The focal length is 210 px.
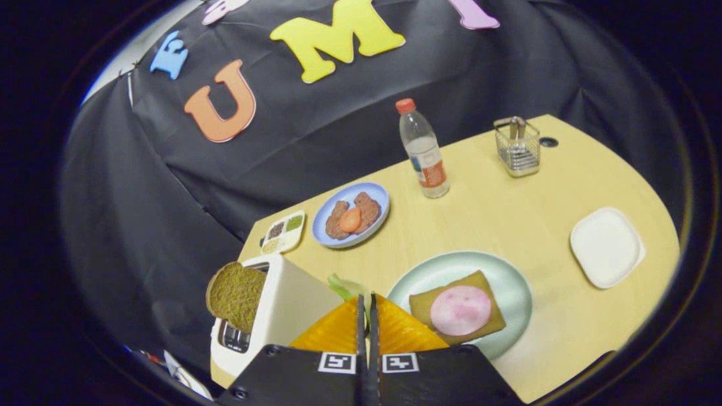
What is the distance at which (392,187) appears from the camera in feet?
1.884

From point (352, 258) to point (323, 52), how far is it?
2.307 feet

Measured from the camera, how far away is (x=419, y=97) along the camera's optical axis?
1.952 feet

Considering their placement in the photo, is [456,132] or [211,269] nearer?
[456,132]

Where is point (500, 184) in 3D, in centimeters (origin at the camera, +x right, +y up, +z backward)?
(30.4, 4.8, -38.9)

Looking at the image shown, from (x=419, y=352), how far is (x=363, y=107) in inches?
27.95

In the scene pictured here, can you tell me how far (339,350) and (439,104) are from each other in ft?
2.464

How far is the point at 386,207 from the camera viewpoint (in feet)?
1.516

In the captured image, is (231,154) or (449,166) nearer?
(449,166)

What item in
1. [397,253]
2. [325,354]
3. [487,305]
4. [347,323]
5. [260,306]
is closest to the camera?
[325,354]

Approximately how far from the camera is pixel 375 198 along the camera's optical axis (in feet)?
1.739

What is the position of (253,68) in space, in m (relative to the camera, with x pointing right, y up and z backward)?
(-0.385, 0.537, -0.516)

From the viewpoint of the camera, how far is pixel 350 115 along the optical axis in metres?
0.645

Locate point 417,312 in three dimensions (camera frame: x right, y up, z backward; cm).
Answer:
(7.6, -17.3, -24.8)

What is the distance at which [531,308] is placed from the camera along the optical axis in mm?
161

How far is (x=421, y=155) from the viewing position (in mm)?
381

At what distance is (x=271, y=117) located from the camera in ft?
2.100

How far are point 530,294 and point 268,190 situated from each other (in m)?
0.884

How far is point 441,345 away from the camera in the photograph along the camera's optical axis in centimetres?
7.0

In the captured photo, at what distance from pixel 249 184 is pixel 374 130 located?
54.4 cm

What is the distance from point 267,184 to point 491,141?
32.48 inches

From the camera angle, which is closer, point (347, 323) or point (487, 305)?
point (347, 323)

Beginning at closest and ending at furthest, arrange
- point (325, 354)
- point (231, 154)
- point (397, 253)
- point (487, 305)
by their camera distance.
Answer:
1. point (325, 354)
2. point (487, 305)
3. point (397, 253)
4. point (231, 154)
